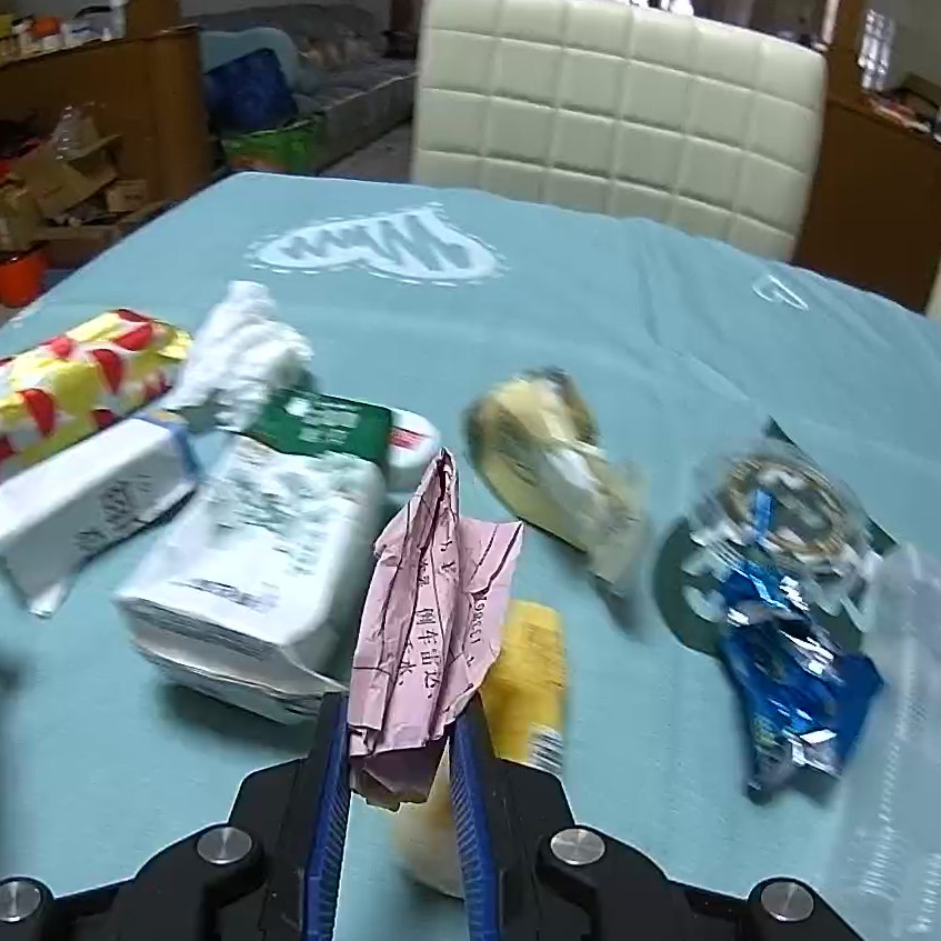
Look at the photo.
Question: If the robot turned its wrist camera as little as possible so that the blue wrapper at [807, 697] just slipped out of view, would it turn right or left?
Answer: left

Question: Would panning the wrist camera slightly left bring the blue wrapper nearer the image centre?
Answer: no

